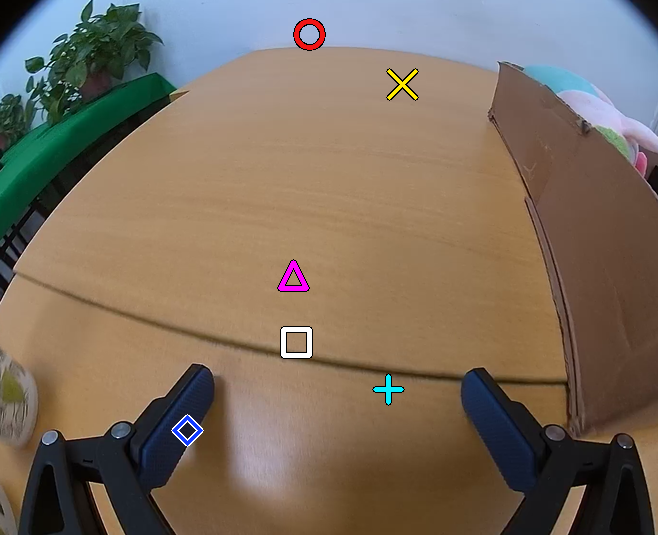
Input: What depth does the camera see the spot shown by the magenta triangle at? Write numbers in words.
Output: Six inches.
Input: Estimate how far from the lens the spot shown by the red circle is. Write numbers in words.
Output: Twenty-three inches.
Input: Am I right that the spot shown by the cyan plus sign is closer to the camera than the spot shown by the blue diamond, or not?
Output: No.
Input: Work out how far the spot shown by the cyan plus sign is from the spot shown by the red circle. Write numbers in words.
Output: Thirty-two inches.
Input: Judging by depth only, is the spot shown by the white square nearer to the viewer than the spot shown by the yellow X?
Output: Yes.
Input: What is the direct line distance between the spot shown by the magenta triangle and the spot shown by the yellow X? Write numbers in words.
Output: Fifteen inches.
